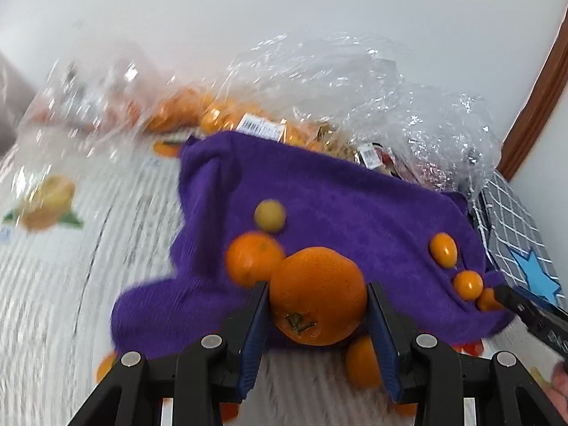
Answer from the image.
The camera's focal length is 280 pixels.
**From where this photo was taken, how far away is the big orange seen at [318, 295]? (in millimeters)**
Around 102 millimeters.

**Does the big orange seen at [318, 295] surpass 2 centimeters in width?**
Yes.

